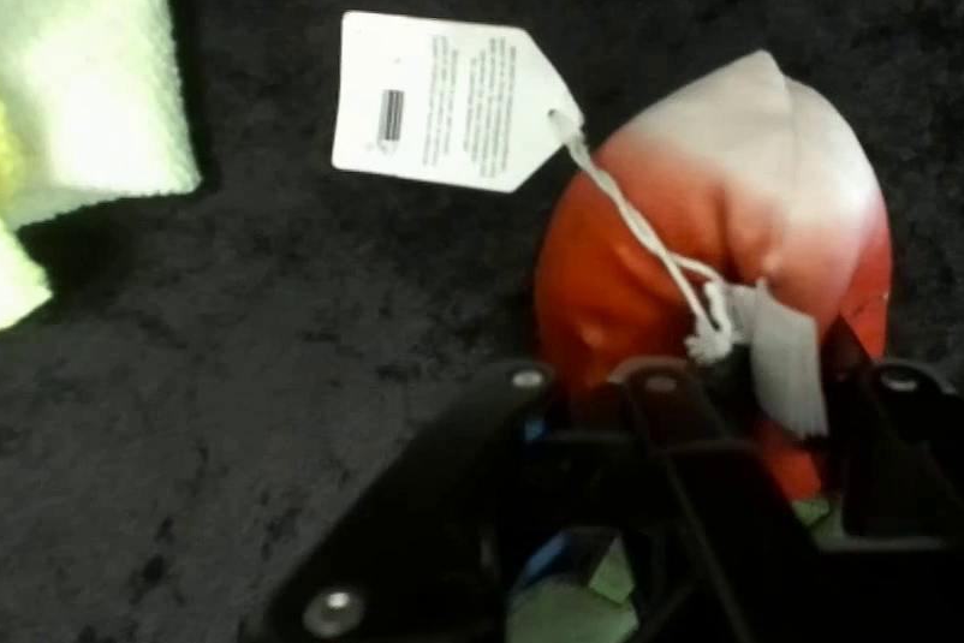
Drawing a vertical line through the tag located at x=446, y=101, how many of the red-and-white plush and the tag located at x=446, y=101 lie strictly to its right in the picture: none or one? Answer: one
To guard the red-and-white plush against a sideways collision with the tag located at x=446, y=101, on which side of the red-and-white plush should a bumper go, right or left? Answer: left
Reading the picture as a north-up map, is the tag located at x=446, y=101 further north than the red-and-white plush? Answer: yes
